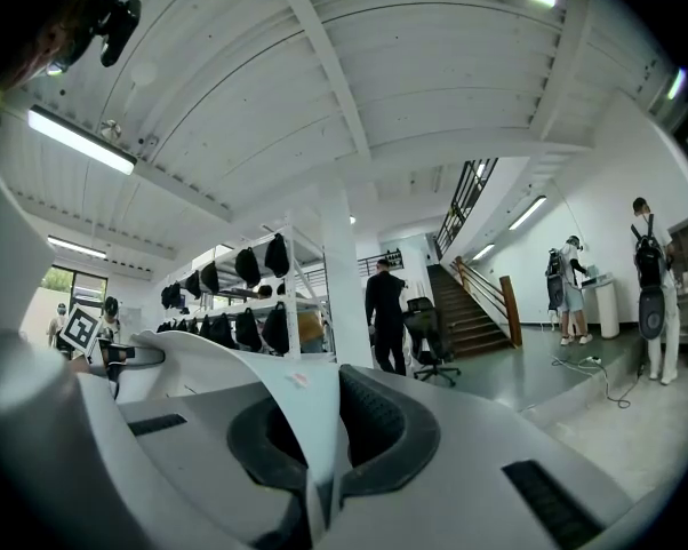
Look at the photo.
[request] I want to know how far point <221, 230> is from the camera. (Unit: metres)
[reply] ~2.18 meters.
[request] Point <374, 146> is less than 0.64 meters from camera, true?
[reply] No.
[request] Could you work out the distance between point <209, 246> and point <374, 146>? (Unit: metres)
[reply] ~2.69 meters.
[request] the camera and point <476, 216> less than 2 meters apart?
[reply] No.
[request] camera to point <209, 246> longer than camera to point <217, 149>?
[reply] Yes.
[request] is point <426, 375> behind point <353, 173> depth-wise
[reply] Yes.
